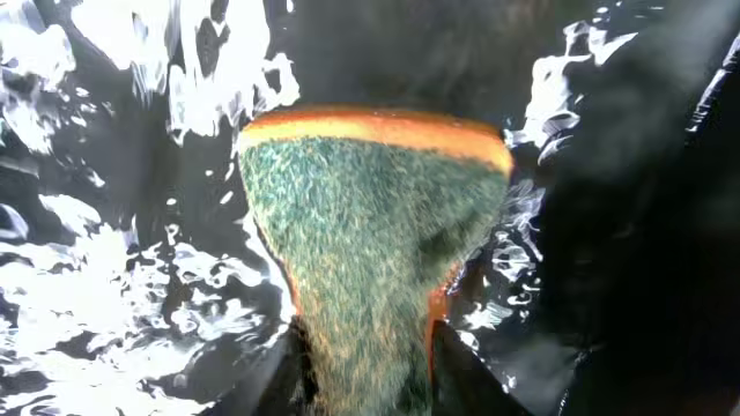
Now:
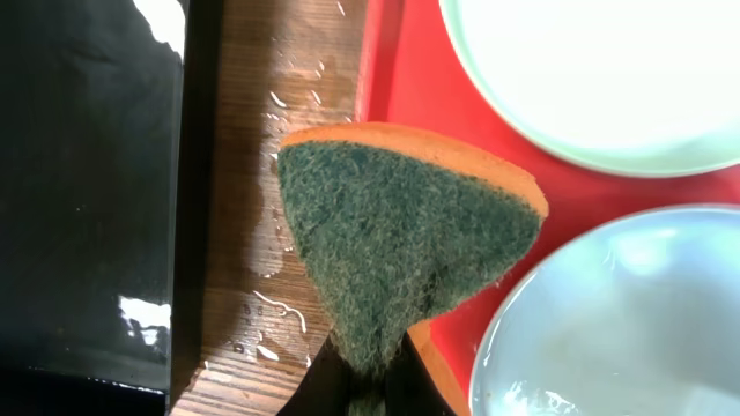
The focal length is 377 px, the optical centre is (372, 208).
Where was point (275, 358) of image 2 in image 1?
out of view
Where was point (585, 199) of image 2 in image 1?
out of view
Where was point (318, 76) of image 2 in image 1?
out of view
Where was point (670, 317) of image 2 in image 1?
out of view
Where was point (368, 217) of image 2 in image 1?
moved
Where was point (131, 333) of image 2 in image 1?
out of view
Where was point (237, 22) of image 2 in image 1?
out of view
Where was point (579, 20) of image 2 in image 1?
out of view
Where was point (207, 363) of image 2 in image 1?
out of view
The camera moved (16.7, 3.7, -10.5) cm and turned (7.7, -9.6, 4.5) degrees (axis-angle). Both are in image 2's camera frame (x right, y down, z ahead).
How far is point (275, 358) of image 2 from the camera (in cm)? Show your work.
In image 1: out of view, so can't triangulate
Estimated depth ~ 21.1 cm
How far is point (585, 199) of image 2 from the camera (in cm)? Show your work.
In image 1: out of view, so can't triangulate
Estimated depth ~ 17.7 cm
